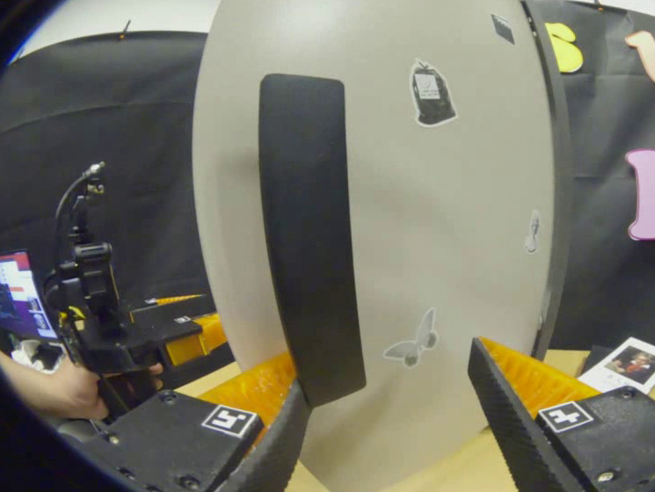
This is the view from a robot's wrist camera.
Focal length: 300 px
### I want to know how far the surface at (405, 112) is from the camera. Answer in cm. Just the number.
13.4

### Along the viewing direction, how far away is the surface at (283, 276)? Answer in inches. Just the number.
3.9

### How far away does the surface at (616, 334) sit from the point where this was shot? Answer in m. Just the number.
0.473

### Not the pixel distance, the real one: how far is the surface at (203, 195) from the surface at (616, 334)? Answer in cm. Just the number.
97.0

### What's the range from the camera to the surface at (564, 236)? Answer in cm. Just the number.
25.0

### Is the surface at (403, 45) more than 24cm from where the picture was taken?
No.

